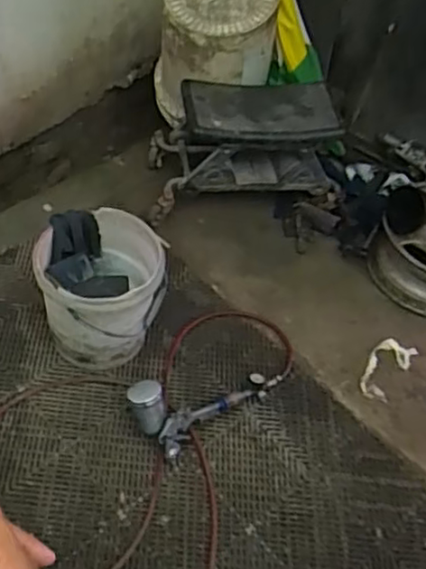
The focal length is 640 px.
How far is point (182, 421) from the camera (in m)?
1.43
